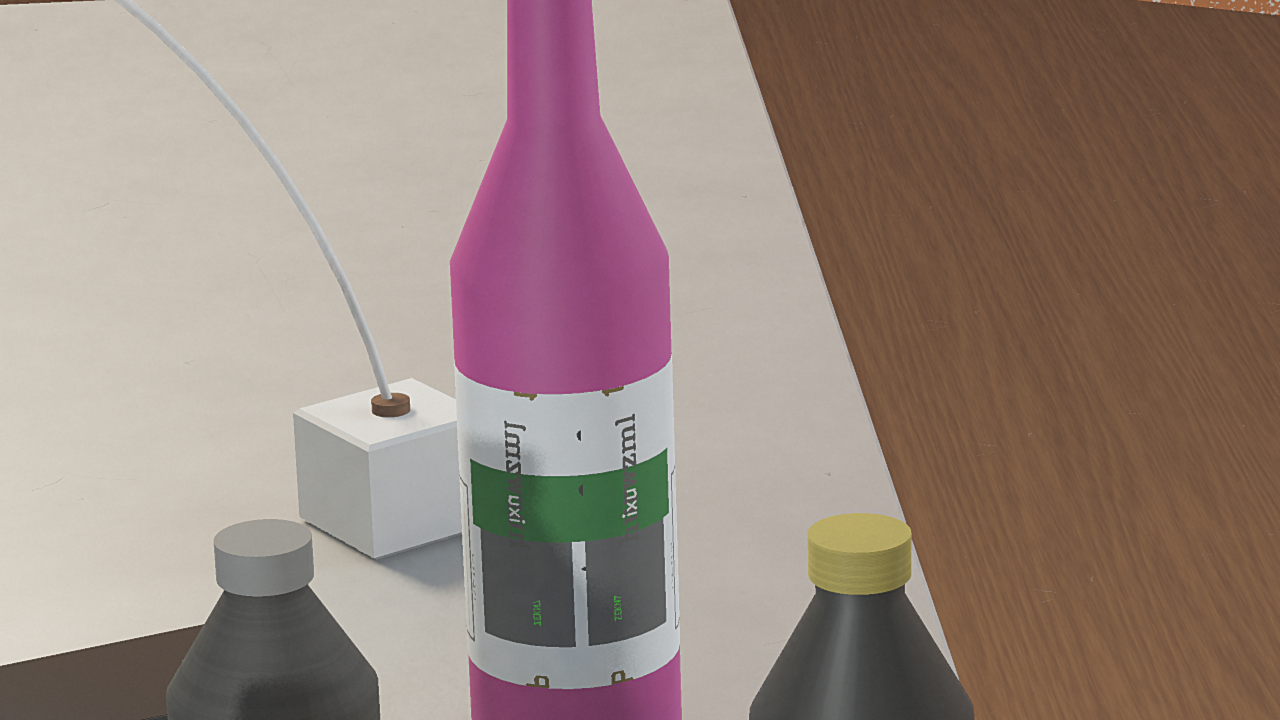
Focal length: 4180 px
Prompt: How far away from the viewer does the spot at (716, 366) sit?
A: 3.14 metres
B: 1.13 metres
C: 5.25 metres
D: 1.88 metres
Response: D

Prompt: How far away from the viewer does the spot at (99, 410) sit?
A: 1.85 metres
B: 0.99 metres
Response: A

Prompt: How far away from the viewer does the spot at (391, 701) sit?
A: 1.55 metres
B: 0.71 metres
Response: A

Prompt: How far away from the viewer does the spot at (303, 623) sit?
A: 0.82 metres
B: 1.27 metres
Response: B

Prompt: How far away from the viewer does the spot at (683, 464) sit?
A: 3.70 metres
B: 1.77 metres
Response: B

